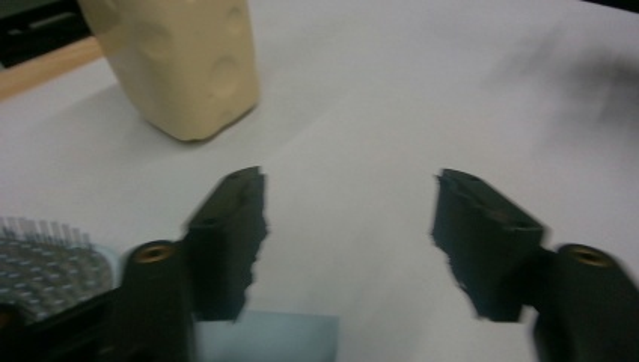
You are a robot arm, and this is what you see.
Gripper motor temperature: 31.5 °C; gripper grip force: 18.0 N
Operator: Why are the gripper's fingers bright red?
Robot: They aren't red; they're black.
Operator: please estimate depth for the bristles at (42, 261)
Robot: 6.4 in
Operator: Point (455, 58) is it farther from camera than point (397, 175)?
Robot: yes
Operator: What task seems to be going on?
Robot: Possibly picking up or moving tabletop items
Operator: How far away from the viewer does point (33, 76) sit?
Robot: 13.5 in
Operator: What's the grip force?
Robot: 18.0 N
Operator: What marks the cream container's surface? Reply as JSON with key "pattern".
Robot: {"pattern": "round dimples"}
